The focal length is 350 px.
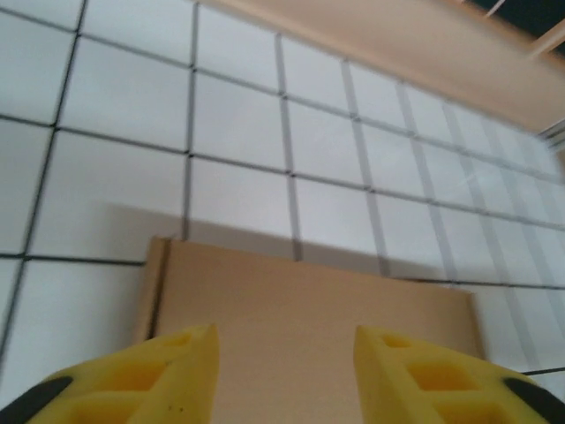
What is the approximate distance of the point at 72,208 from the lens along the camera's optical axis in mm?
241

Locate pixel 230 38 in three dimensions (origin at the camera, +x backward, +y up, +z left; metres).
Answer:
(-0.383, 0.194, 0.055)

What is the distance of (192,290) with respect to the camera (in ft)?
0.769

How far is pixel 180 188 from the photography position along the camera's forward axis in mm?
284

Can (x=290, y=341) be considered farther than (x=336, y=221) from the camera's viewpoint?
No

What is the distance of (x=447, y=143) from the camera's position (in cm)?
50.5

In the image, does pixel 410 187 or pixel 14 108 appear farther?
pixel 410 187

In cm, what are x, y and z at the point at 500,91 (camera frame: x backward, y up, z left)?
(-59.7, 21.2, -38.0)

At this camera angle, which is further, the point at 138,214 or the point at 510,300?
the point at 510,300

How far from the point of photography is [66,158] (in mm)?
252

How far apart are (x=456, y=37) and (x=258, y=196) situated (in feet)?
1.318

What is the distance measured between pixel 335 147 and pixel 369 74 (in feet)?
0.534

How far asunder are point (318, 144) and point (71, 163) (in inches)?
9.23

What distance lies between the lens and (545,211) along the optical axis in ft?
1.838

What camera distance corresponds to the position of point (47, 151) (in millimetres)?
248

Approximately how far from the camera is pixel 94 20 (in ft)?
1.019

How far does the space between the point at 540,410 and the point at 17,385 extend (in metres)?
0.240
